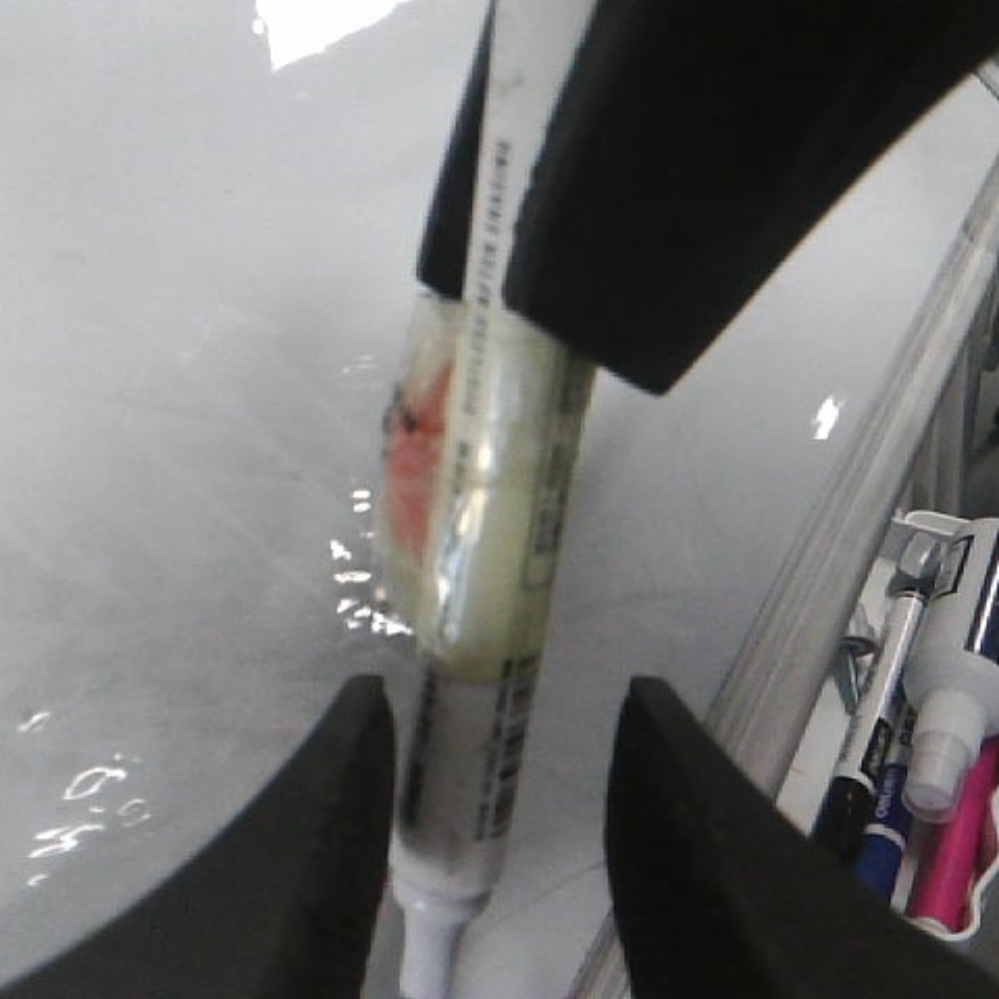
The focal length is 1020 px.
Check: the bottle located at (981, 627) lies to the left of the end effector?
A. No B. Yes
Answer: A. No
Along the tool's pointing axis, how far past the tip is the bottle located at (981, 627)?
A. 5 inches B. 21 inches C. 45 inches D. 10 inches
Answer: D. 10 inches
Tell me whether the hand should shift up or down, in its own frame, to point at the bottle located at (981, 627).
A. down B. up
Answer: A. down
